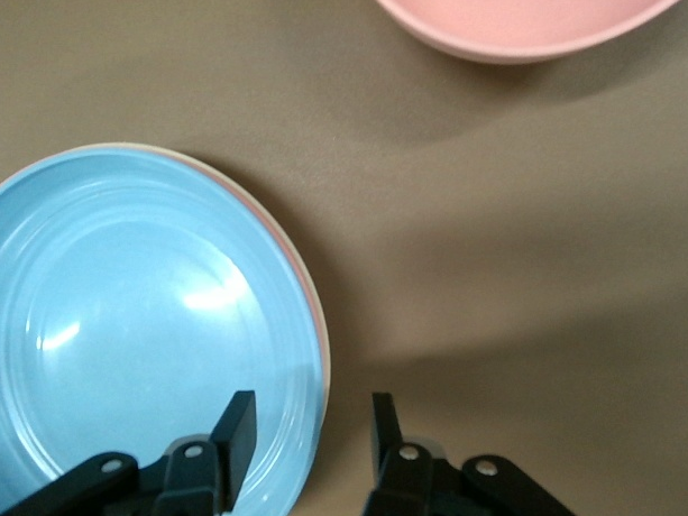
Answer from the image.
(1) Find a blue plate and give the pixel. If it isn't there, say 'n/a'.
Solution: (129, 324)
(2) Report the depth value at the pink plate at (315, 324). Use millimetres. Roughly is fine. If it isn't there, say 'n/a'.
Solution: 183 mm
